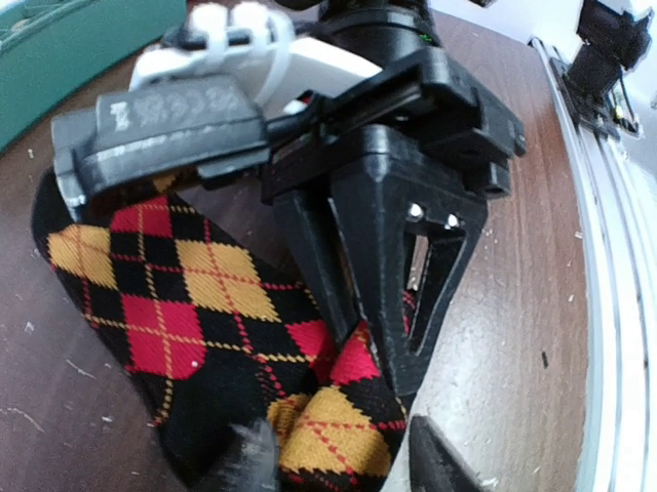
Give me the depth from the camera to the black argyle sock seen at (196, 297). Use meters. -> 0.145 meters
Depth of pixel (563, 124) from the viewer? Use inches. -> 11.4 inches
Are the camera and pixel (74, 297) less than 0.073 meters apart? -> No
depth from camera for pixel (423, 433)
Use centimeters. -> 7.8 centimeters
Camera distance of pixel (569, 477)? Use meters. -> 0.118 meters
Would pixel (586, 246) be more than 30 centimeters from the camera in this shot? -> No
